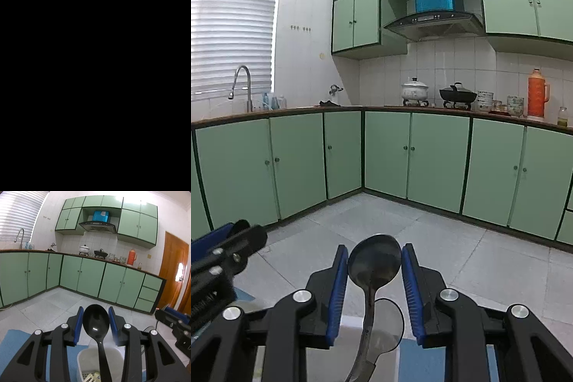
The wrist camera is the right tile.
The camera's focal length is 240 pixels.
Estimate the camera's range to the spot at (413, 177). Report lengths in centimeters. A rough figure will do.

About 181 cm.

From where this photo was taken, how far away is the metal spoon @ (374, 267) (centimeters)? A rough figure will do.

About 11 cm.

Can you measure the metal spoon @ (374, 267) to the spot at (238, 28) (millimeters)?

About 2092 mm.

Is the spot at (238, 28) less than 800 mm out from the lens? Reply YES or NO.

NO.

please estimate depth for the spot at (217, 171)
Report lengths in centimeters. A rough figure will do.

About 109 cm.

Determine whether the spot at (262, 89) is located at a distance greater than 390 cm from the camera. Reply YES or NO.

NO.

